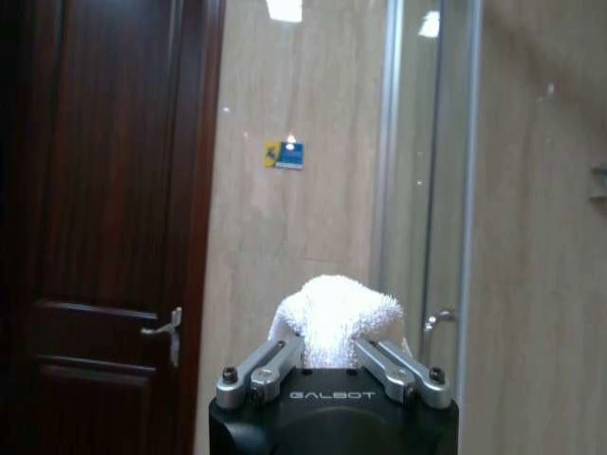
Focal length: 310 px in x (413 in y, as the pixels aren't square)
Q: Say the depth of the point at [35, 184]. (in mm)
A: Around 1074 mm.
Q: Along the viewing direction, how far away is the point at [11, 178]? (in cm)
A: Around 107.1 cm.
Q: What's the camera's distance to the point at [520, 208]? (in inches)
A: Around 36.7 in.
